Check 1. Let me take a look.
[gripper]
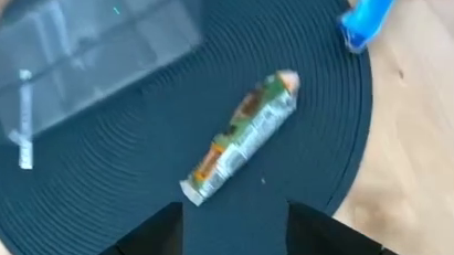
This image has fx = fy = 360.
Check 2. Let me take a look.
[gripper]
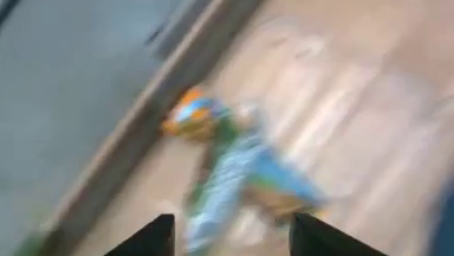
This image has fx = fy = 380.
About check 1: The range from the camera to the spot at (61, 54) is 13.5 inches.
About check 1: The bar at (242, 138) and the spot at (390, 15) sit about 6.8 inches from each other.
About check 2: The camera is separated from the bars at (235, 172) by 9.1 inches.
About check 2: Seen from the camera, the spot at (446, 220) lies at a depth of 9.8 inches.
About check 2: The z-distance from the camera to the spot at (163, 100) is 11.2 inches.
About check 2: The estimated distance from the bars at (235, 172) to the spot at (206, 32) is 4.6 inches.
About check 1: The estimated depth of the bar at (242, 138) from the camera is 11.0 inches.
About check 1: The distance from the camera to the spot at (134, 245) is 2.8 inches.
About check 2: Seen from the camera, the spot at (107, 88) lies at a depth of 50.6 inches.
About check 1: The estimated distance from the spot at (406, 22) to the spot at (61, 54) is 12.4 inches.
